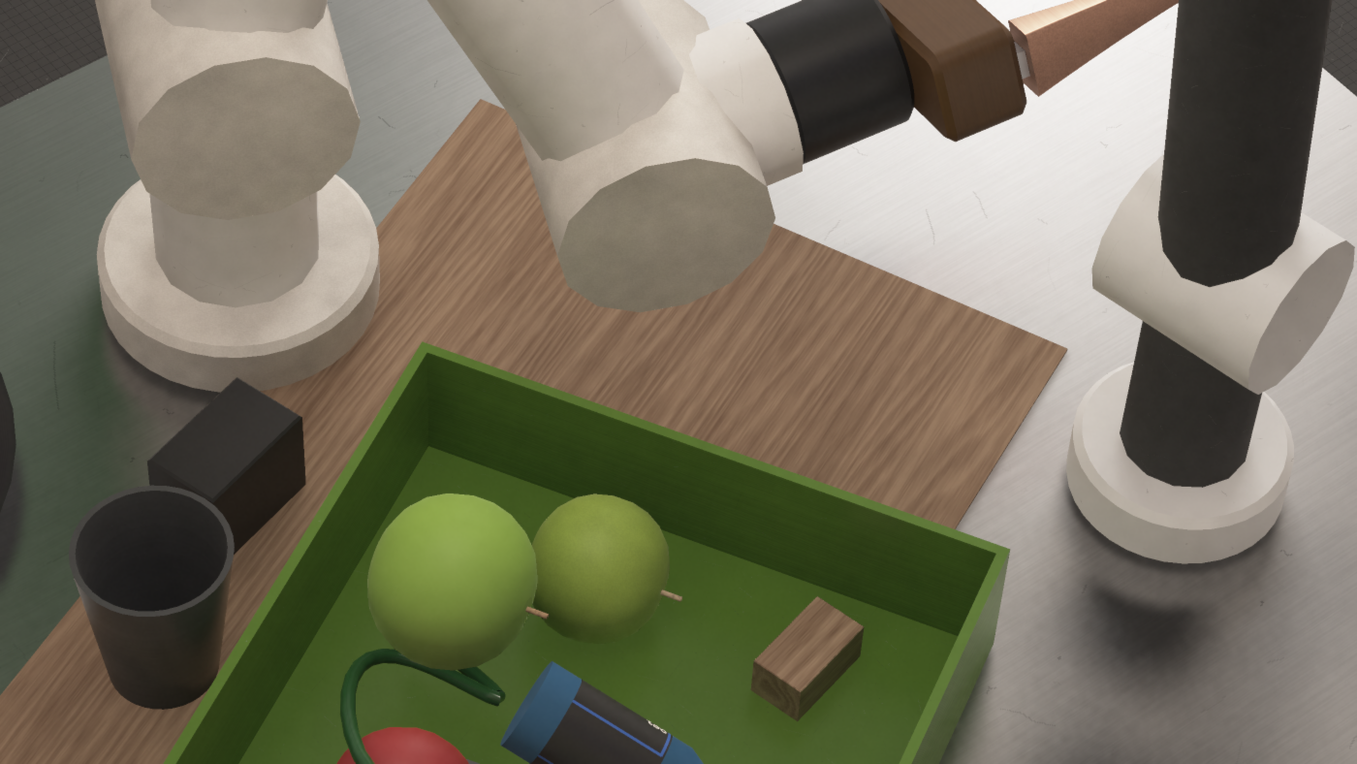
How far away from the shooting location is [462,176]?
202.1 cm

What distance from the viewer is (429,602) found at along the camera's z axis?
5.620 ft

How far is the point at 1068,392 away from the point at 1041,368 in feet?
0.062

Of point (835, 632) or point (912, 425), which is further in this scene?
point (912, 425)

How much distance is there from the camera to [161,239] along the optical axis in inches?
74.98

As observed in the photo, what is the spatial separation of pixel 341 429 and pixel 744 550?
0.213 metres

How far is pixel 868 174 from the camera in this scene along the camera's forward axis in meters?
2.037

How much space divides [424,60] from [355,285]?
0.650 feet

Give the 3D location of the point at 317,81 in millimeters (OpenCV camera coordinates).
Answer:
(-166, -138, 1779)

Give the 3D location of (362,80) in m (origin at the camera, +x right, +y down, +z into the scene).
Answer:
(-0.169, -0.161, 2.065)

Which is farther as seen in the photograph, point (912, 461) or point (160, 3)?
point (912, 461)

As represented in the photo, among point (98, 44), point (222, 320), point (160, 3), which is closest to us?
point (160, 3)

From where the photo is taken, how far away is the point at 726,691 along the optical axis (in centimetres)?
181.6

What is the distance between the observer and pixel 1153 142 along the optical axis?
2.060 m

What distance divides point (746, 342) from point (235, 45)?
0.334 m

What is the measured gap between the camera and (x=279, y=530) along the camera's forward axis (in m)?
1.869

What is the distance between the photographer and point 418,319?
1.958 m
